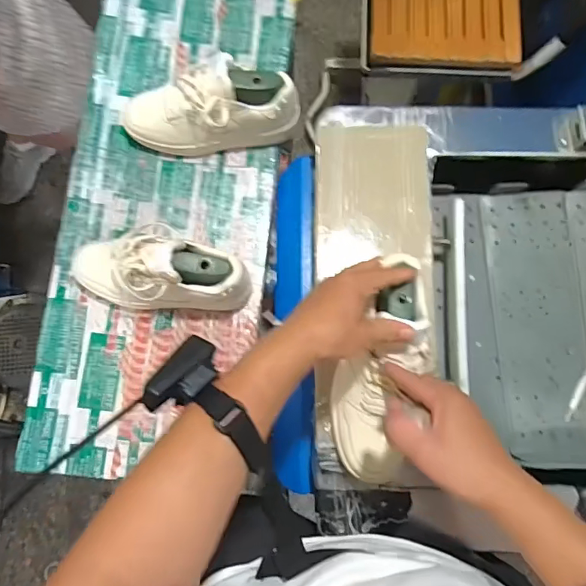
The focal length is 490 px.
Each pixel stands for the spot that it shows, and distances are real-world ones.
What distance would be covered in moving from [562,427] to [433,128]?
45.6 cm

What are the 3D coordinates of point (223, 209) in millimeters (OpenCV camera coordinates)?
(-108, -129, 757)

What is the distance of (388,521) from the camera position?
1.993ft

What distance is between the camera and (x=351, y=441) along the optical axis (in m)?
0.570

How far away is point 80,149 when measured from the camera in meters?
0.767

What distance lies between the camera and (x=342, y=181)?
0.688 metres

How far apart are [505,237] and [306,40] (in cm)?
113.5

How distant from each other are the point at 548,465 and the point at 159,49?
0.854 metres

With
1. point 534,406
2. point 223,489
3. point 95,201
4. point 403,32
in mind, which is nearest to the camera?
point 223,489

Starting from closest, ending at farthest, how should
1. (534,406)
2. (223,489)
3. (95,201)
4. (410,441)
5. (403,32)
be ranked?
(223,489) < (410,441) < (534,406) < (95,201) < (403,32)

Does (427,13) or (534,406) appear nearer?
(534,406)

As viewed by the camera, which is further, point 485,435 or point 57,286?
point 57,286

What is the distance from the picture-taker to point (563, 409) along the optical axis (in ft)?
2.225

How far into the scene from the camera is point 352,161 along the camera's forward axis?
693 mm

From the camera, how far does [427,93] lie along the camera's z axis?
100.6 centimetres

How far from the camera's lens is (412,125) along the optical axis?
0.703 metres

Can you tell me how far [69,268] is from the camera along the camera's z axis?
0.724 meters

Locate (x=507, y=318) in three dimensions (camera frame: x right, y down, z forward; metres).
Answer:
(0.308, 0.037, 0.703)

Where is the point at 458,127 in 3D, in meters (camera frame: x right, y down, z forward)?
(0.238, -0.238, 0.702)

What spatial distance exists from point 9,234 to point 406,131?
4.017 ft

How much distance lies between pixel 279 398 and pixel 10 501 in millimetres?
1285

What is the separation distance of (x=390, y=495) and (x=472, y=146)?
0.491 meters

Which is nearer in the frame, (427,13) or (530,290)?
(530,290)
